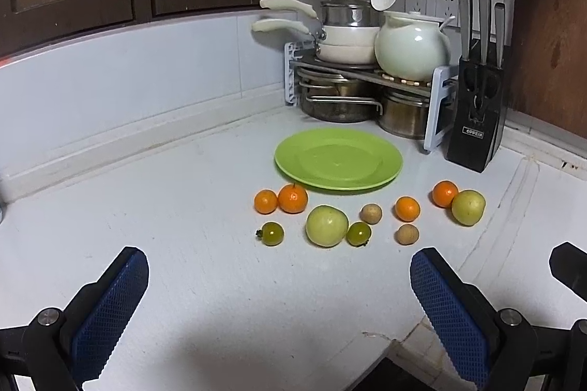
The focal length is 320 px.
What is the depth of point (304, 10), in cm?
65.1
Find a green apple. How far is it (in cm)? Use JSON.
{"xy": [468, 206], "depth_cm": 36.7}
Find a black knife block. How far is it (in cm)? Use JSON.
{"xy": [479, 105], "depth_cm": 47.1}
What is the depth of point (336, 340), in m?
0.26
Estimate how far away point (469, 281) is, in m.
0.30
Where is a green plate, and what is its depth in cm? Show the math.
Pixel: (335, 159)
Endpoints: (274, 159), (402, 159)
Span in pixels = 402 - 274 = 128 px
Real span: about 21.8 cm
Depth = focal length * real span / span in pixels = 320 * 21.8 / 128 = 54.5 cm
